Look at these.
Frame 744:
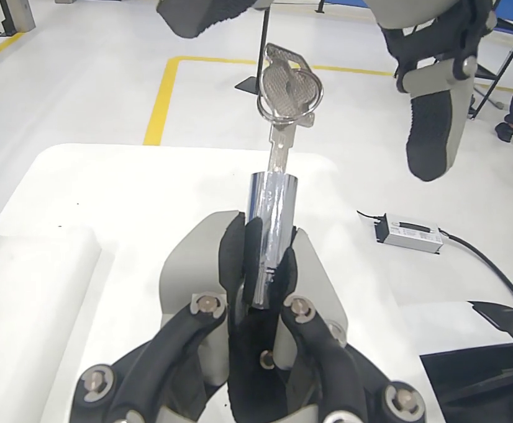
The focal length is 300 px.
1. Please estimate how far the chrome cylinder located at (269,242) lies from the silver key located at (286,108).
0.058 m
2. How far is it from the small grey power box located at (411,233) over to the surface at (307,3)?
4.929 m
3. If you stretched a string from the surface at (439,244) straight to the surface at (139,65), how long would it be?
2.567 m
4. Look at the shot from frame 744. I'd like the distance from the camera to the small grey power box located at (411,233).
1.362 m
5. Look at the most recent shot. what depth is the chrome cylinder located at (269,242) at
0.110 m
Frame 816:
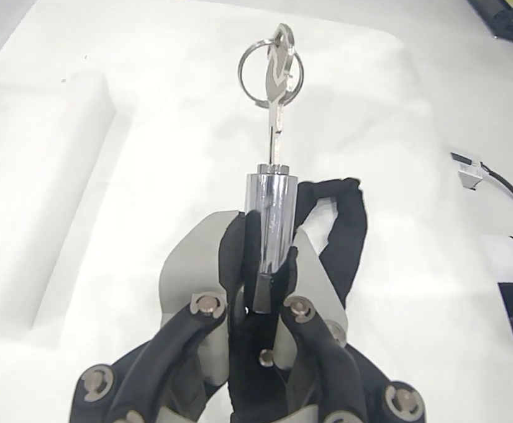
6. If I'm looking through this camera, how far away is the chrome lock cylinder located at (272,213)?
0.111 m
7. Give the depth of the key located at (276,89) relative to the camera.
0.132 m
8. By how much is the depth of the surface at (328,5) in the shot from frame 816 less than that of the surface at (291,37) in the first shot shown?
1.620 m
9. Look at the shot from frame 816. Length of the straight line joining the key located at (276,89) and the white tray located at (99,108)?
0.249 m
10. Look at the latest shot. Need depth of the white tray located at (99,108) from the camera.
0.304 m
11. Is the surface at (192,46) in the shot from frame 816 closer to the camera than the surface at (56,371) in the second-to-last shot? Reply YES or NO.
NO
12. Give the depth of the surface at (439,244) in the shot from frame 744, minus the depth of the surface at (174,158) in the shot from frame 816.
1.011 m
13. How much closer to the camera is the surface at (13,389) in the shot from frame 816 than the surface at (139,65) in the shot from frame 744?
2.335 m
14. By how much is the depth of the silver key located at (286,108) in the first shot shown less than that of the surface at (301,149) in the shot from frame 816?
0.233 m
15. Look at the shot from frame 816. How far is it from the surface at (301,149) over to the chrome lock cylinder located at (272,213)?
0.265 m
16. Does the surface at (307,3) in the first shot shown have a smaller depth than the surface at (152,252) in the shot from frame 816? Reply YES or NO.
NO
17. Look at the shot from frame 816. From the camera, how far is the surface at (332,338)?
0.077 m
